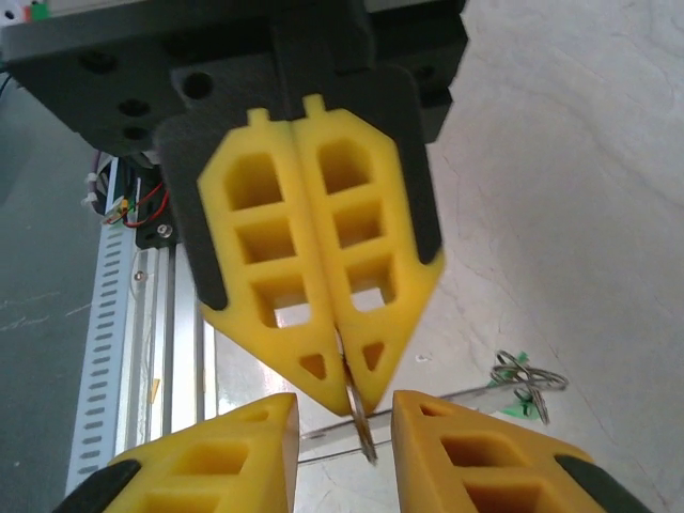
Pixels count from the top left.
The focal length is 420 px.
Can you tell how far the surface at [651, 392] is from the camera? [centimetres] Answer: About 26.6 centimeters
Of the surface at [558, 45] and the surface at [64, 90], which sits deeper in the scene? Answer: The surface at [558, 45]
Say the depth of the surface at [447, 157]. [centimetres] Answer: About 38.0 centimeters
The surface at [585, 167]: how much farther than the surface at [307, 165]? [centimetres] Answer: About 26.3 centimeters
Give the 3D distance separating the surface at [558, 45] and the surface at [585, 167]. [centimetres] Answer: About 14.7 centimeters
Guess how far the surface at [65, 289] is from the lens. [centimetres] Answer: About 41.9 centimeters
